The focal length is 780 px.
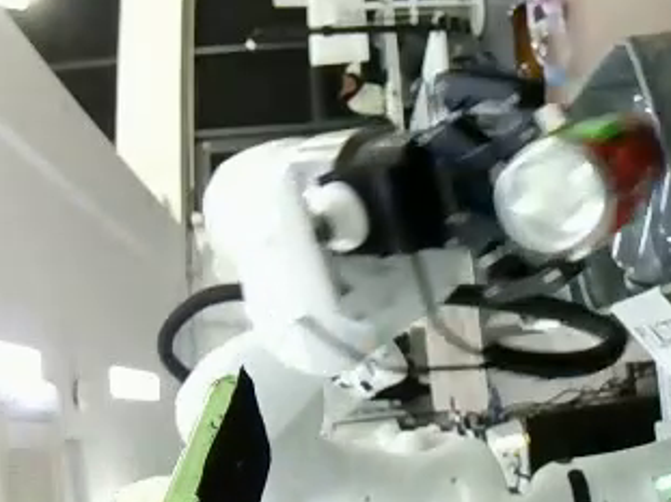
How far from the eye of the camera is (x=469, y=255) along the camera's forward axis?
0.450 meters

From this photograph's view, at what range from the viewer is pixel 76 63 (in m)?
4.542

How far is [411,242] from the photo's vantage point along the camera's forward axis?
0.420 metres

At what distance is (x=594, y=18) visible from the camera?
0.909 m

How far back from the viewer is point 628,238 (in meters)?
0.828

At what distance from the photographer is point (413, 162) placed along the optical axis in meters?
0.407

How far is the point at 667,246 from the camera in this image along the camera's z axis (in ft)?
2.486

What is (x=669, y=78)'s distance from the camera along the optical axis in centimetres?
58.3

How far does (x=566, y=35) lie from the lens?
1.017 metres
